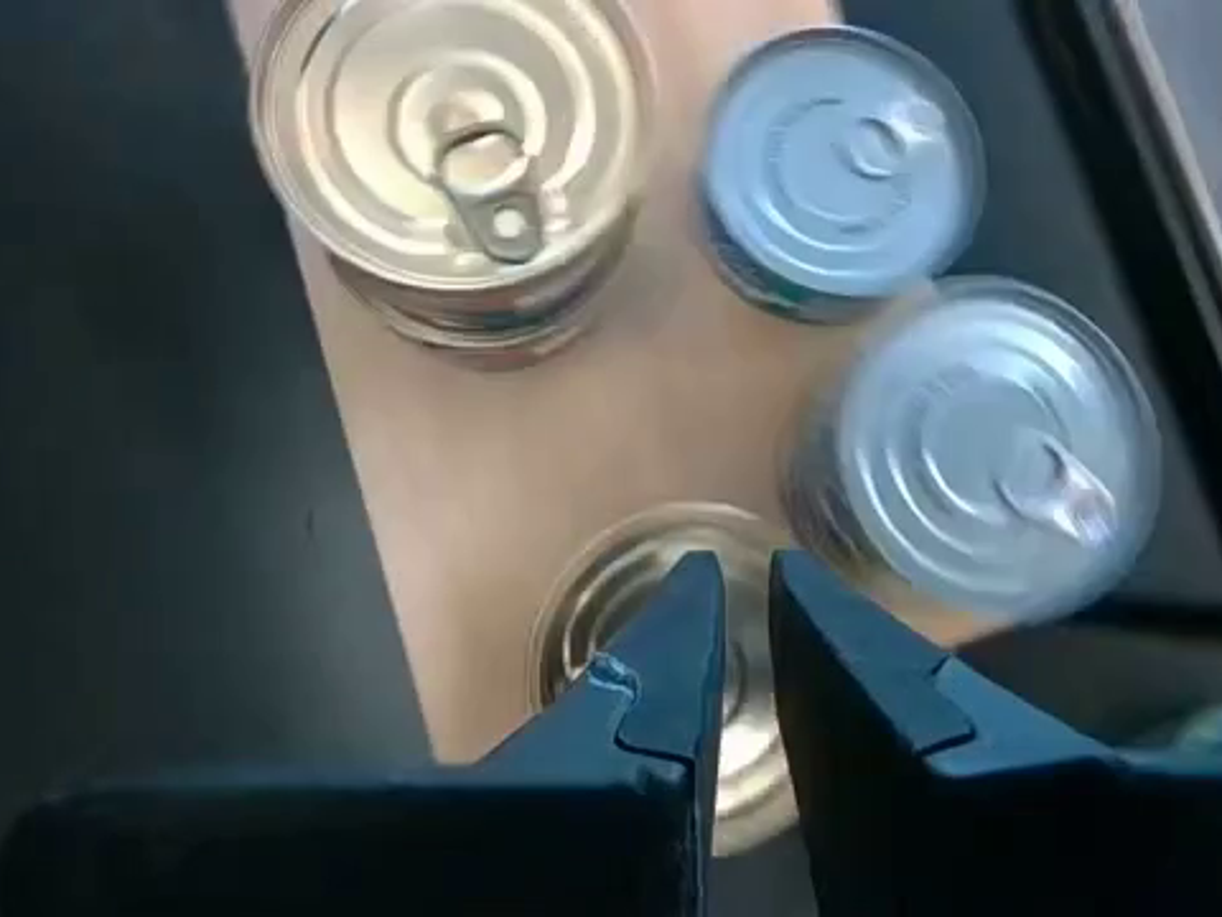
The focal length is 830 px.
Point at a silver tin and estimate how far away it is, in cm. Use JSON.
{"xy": [843, 179], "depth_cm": 26.1}
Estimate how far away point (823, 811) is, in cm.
8.1
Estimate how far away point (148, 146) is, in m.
0.299
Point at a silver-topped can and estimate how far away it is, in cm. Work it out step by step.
Position in the image: (451, 113)
Edges: (271, 182), (642, 182)
Size in the image = 642 - 271 = 371 px
Real size ≈ 8.3 cm
Distance from the camera = focal length * real size / size in the image = 830 * 8.3 / 371 = 18.6 cm
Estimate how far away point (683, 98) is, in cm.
28.8
